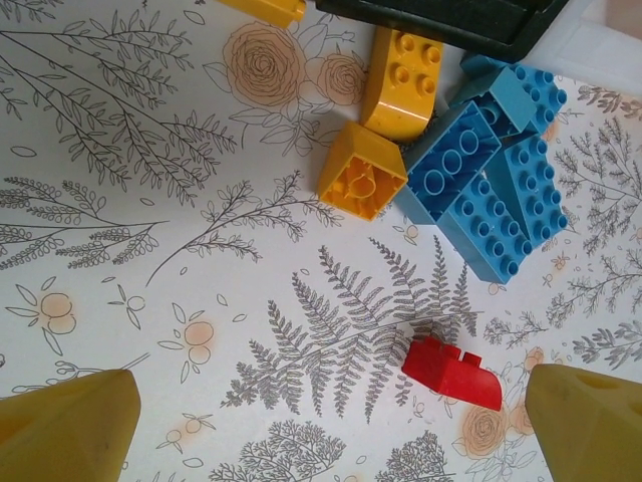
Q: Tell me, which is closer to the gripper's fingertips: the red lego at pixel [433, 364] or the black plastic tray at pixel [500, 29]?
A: The red lego.
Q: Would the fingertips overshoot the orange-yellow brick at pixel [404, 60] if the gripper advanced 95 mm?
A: No.
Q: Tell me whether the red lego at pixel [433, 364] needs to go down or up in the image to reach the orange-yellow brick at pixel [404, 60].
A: Up.
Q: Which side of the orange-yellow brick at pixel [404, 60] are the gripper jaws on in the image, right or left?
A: Left.
